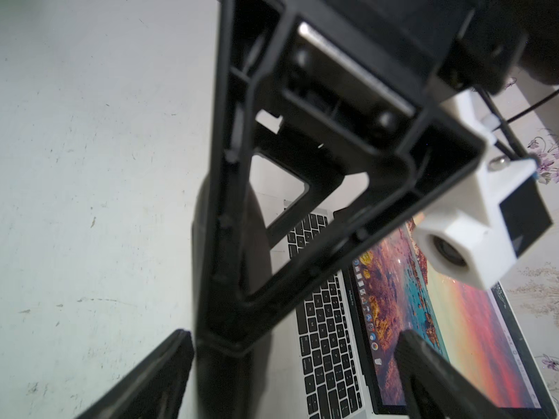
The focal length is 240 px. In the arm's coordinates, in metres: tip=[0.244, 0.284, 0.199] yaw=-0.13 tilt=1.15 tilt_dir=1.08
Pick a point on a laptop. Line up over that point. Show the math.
Laptop: pixel (333, 377)
Where the gripper would land: (165, 354)
Error right in the picture ≈ -0.006 m (measured parallel to the ground, though from here the point appears right of the landing spot)
Error up in the picture ≈ -0.011 m
Picture right, in the arm's axes = (cos(yaw), sin(yaw)) = (cos(-0.13), sin(-0.13)) = (0.992, -0.130)
Picture up, in the arm's axes = (-sin(yaw), cos(yaw)) = (0.130, 0.992)
Move = error right × picture right + error up × picture up = -0.006 × (0.992, -0.130) + (-0.011) × (0.130, 0.992) = (-0.007, -0.010) m
Goal = tip + move = (0.244, 0.284) + (-0.007, -0.010) = (0.237, 0.274) m
Distance to move = √((-0.007)² + (-0.010)²) = 0.012 m
Already lined up (within 0.02 m)? 0.012 < 0.02, so yes
